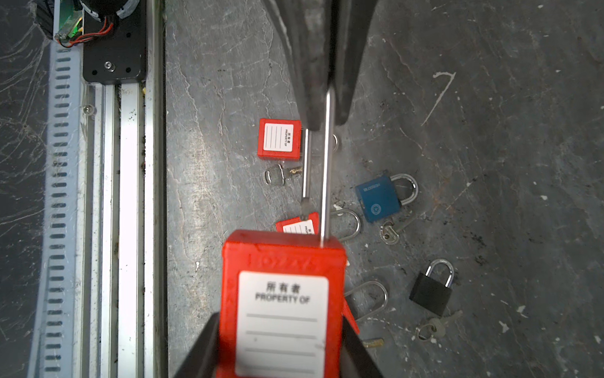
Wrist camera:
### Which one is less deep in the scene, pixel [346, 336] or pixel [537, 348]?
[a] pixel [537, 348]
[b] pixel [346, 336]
b

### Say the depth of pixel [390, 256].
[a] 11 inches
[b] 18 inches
a

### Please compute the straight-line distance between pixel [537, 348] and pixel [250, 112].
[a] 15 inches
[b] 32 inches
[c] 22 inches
a

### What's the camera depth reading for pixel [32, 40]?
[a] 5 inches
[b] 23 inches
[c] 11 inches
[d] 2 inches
c

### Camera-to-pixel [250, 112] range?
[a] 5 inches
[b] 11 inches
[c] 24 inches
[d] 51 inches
b

